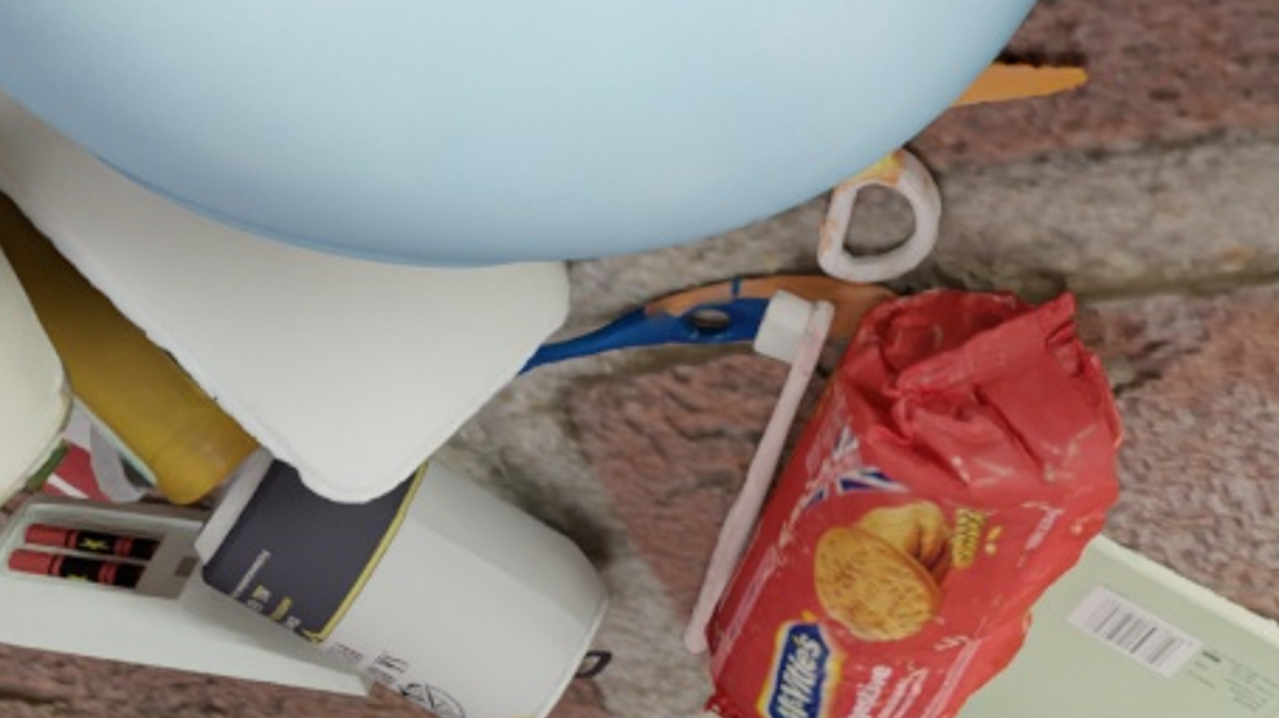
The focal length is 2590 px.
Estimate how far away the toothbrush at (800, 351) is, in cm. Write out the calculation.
Opposite edges: (805, 298), (688, 649)
Actual size across the line of sight ≈ 10.7 cm
Apparent size = √((805 − 688)² + (649 − 298)²) = 370 px
Distance from the camera = focal length × actual size ÷ apparent size = 2590 × 10.7 ÷ 370 = 74.9 cm
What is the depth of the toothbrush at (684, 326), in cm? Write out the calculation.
Opposite edges: (523, 370), (892, 295)
Actual size across the line of sight ≈ 10.5 cm
Apparent size = √((892 − 523)² + (370 − 295)²) = 377 px
Distance from the camera = focal length × actual size ÷ apparent size = 2590 × 10.5 ÷ 377 = 72.1 cm
